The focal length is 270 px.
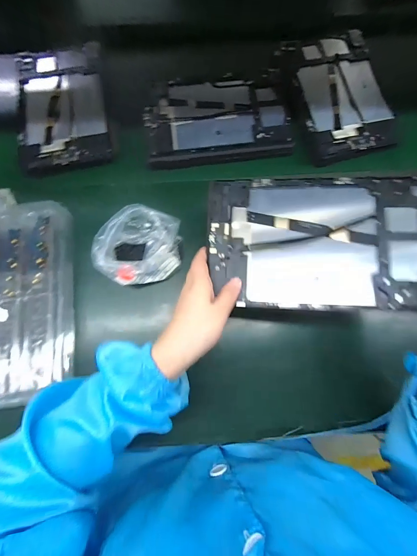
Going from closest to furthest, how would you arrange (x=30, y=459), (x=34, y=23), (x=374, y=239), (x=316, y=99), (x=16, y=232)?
1. (x=30, y=459)
2. (x=374, y=239)
3. (x=16, y=232)
4. (x=316, y=99)
5. (x=34, y=23)

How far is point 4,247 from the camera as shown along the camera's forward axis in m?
0.393

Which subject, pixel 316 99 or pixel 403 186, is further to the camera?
pixel 316 99

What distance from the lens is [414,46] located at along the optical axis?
59.7cm

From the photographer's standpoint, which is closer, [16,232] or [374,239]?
[374,239]

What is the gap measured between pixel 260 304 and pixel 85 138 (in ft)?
1.301

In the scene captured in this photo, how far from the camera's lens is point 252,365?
1.342ft

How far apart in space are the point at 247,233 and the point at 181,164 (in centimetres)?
21.1

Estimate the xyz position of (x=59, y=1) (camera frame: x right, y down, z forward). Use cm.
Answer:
(-40.1, -74.1, 72.8)

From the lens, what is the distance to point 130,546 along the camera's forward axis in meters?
0.213

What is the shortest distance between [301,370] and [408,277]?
18.3cm

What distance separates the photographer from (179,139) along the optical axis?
0.450 meters

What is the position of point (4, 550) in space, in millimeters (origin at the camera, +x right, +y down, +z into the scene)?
(-133, 177, 177)

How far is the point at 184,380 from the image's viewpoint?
279mm

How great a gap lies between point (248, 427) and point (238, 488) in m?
0.123

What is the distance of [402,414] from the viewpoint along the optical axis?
30.1cm

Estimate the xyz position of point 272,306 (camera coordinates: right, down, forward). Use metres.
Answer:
(0.070, 0.031, 0.297)

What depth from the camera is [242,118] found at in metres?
0.458

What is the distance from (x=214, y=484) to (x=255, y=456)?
68mm

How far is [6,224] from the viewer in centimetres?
40.7

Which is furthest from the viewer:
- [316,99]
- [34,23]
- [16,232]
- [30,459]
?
[34,23]

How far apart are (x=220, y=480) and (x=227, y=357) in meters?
0.164

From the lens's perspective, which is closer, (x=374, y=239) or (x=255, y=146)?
(x=374, y=239)
